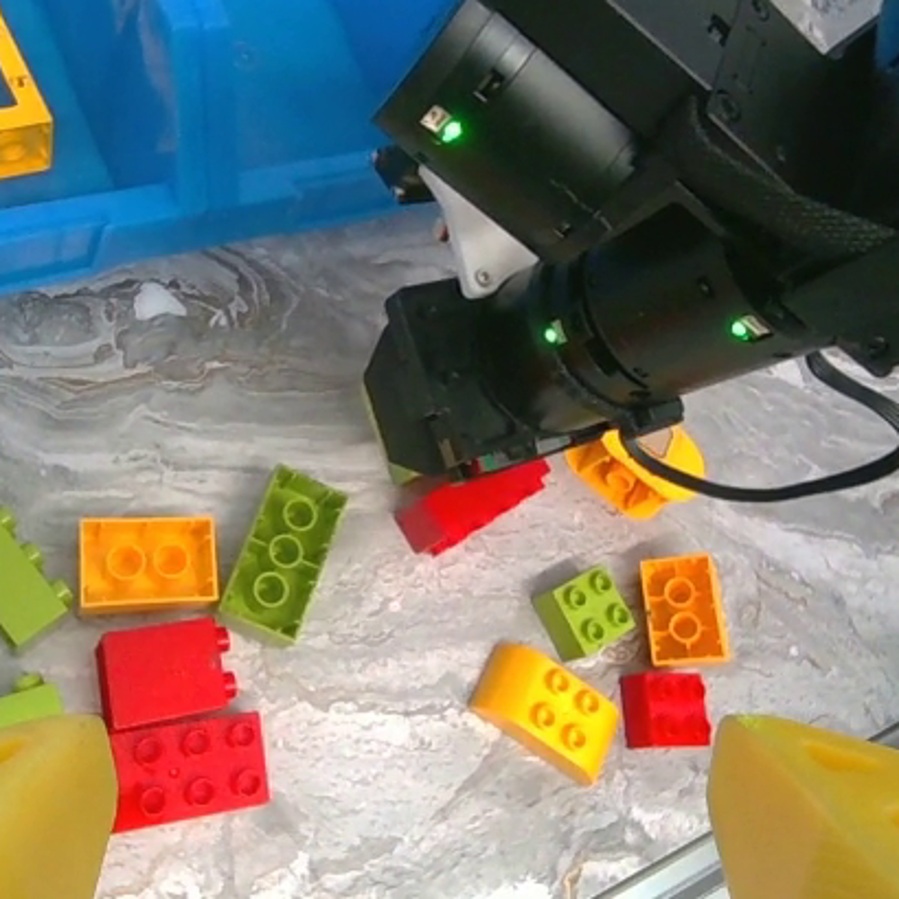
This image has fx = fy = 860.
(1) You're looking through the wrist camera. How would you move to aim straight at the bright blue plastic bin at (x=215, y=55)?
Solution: 0.068m left, 0.064m up
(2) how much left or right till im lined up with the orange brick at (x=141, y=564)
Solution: 0.096m left
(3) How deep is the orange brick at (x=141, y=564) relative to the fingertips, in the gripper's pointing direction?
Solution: 0.189m
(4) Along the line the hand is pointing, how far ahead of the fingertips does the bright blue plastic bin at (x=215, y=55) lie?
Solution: 0.258m
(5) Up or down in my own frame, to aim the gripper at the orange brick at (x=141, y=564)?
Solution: down
